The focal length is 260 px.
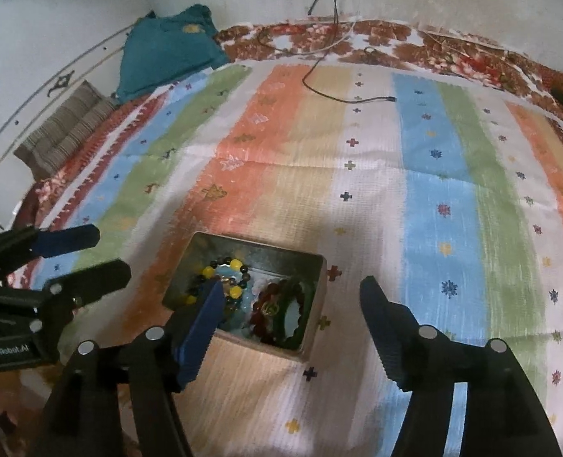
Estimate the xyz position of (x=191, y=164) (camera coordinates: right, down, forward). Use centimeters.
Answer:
(-15.7, -11.0, 41.9)

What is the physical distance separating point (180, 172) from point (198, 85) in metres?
0.369

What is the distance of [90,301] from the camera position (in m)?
0.101

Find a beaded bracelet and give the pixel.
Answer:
(230, 282)

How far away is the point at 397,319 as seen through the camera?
8.2cm

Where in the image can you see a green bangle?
[297,323]

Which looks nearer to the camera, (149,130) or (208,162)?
(208,162)

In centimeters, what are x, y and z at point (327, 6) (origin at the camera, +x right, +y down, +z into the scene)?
(15.8, -83.4, 68.5)

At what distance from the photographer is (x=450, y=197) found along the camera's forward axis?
1.000 feet

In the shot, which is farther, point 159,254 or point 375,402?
point 159,254

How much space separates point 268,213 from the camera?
0.342m

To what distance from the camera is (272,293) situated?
272 mm

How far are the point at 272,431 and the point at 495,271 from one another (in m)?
0.312

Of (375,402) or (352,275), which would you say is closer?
(375,402)

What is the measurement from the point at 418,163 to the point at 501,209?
154 mm

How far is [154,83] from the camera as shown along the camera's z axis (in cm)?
66.9

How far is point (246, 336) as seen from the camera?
25.0cm

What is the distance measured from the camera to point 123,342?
25.2cm

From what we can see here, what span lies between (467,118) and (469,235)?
318mm
